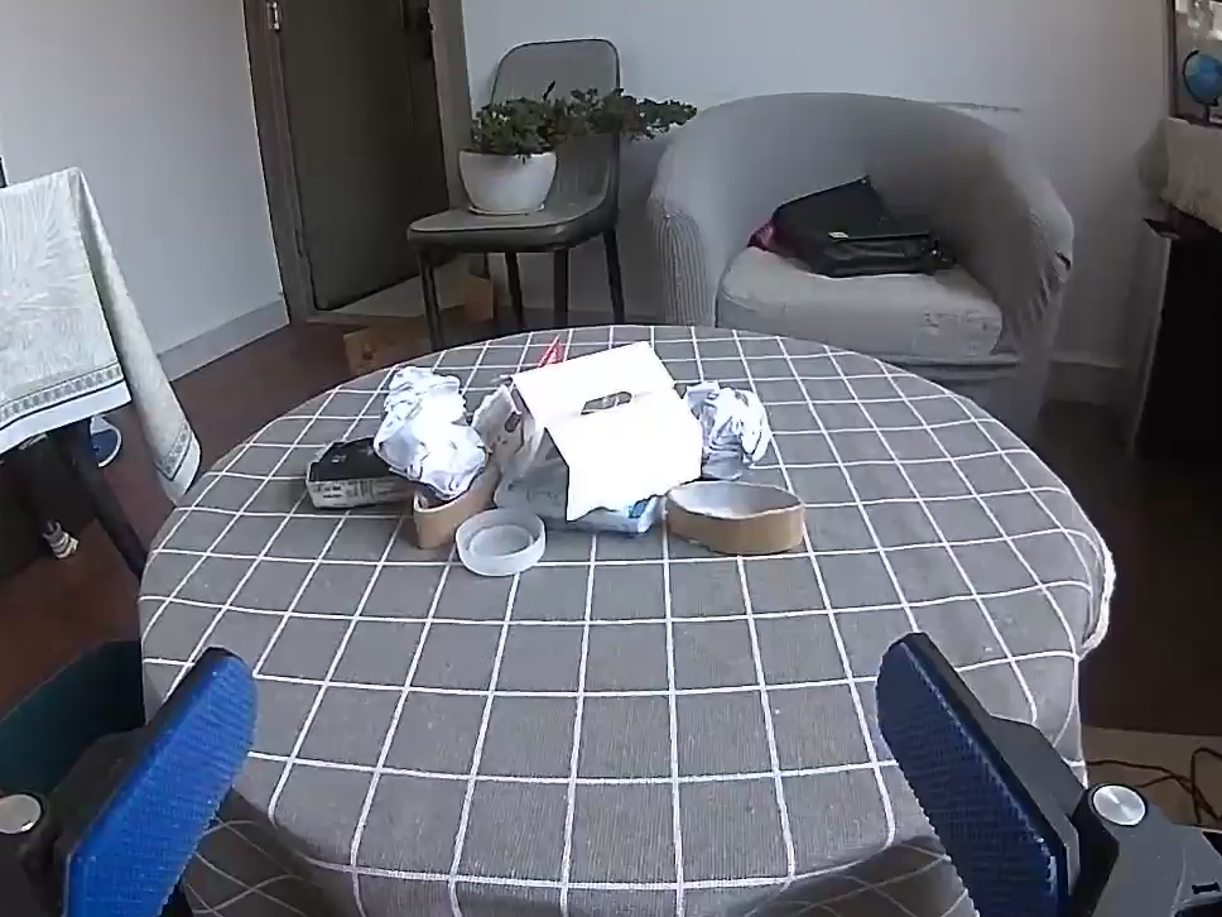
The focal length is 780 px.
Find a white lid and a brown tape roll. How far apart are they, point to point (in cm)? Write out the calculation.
White lid: pixel (500, 547), depth ≈ 34.8 cm
Brown tape roll: pixel (737, 515), depth ≈ 35.7 cm
Difference across the image ≈ 11.1 cm
Depth difference = 35.7 - 34.8 = 0.9 cm
Straight-line distance = √(difference across the image² + depth difference²) = √(11.1² + 0.9²) = 11.1 cm
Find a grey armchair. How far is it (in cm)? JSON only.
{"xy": [865, 310], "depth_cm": 115.4}
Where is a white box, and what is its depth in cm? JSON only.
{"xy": [611, 431], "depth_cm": 34.5}
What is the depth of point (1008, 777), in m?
0.071
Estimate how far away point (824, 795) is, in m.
0.210
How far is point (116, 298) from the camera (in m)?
0.796
